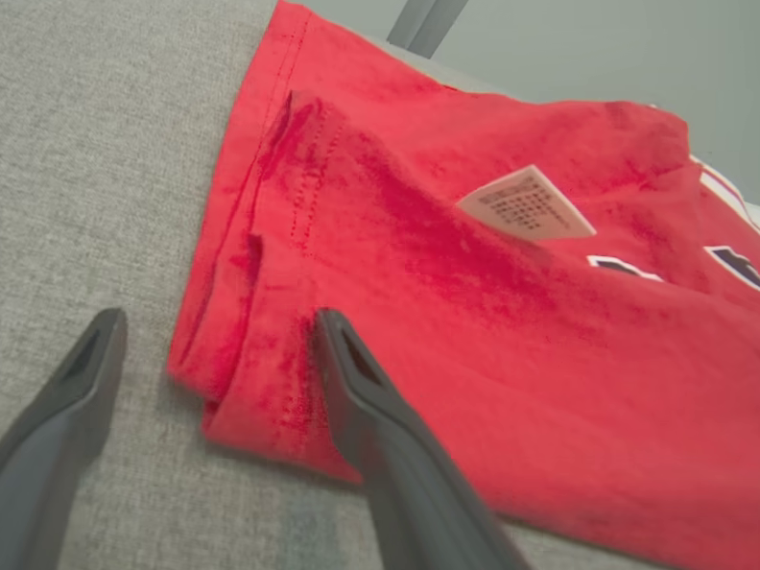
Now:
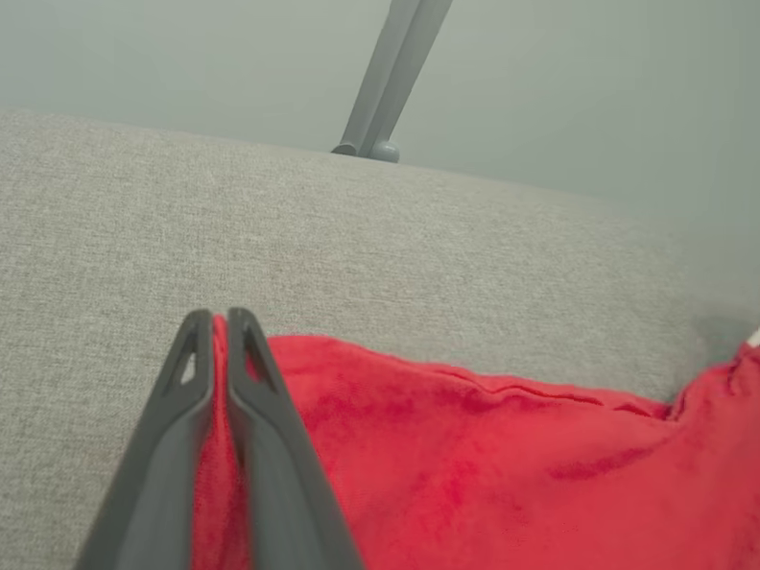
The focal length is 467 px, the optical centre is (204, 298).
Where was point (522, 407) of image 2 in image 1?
hidden
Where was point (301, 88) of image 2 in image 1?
[341, 3]
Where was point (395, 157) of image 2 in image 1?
hidden
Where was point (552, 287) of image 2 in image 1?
hidden
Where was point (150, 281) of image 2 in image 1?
[181, 54]
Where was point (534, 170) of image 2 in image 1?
hidden
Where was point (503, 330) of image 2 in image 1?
hidden
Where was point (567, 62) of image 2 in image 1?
[607, 29]
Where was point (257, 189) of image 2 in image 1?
hidden
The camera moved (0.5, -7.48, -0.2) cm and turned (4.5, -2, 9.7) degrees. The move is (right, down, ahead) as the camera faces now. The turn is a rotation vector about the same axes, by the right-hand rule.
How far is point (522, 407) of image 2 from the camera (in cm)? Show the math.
Match in image 1: hidden, so can't triangulate
Depth ≈ 16.3 cm
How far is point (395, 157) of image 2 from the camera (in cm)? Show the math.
Match in image 1: hidden, so can't triangulate
Depth ≈ 64.7 cm
